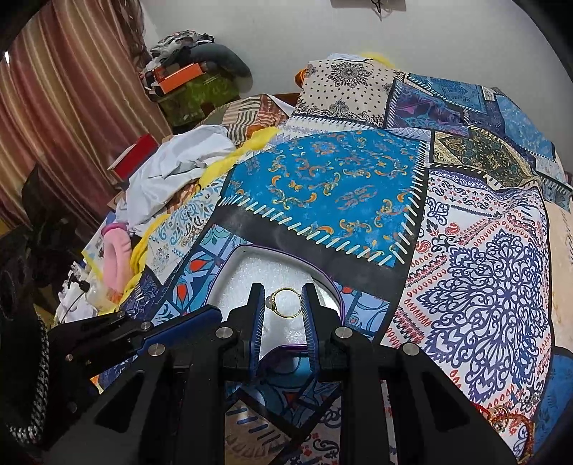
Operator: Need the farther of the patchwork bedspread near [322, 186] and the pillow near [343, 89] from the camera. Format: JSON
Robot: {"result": "pillow"}
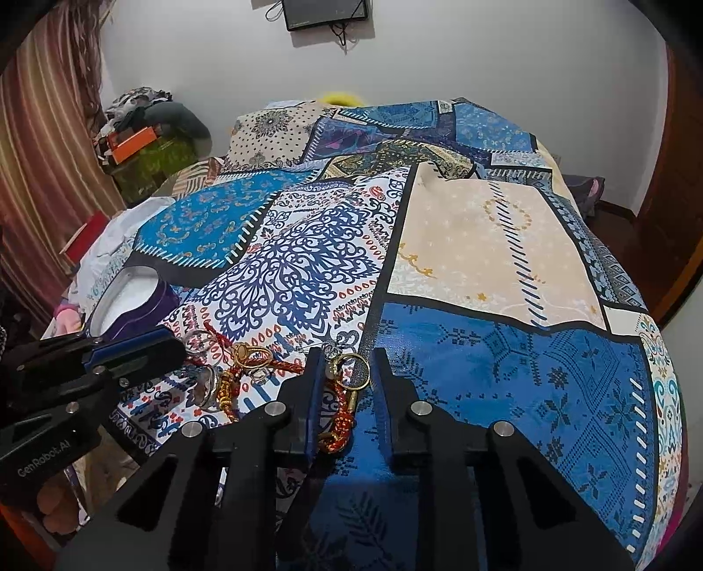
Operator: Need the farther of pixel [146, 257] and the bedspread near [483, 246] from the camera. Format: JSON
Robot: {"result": "pixel [146, 257]"}
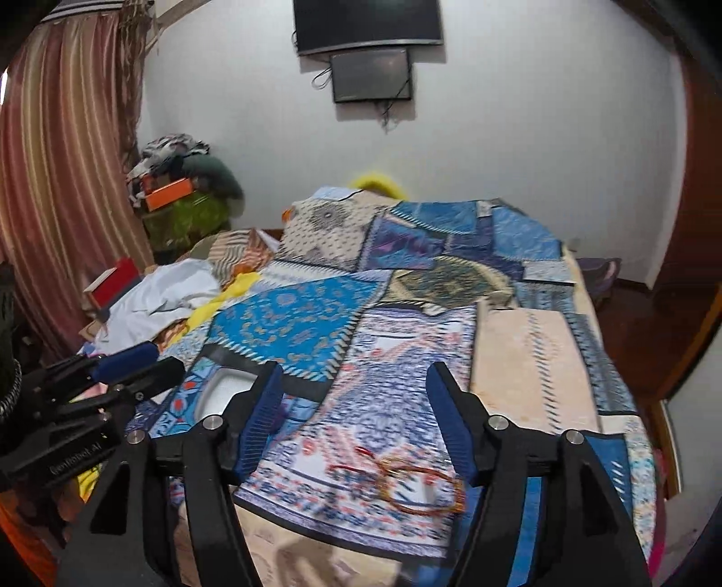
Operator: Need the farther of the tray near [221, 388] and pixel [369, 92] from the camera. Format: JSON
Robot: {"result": "pixel [369, 92]"}
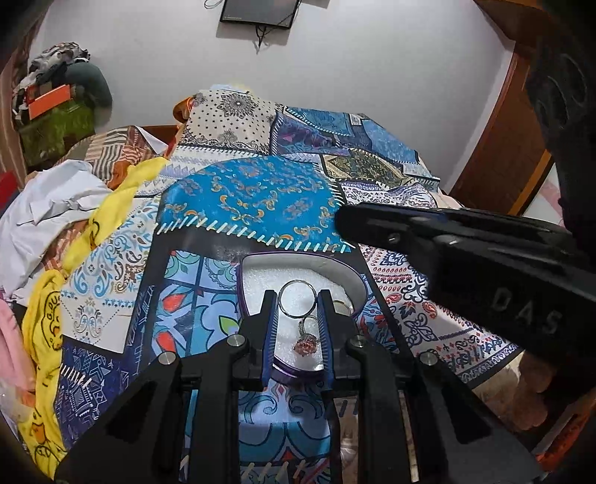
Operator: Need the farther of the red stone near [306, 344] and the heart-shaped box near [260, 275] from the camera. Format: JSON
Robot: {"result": "heart-shaped box"}
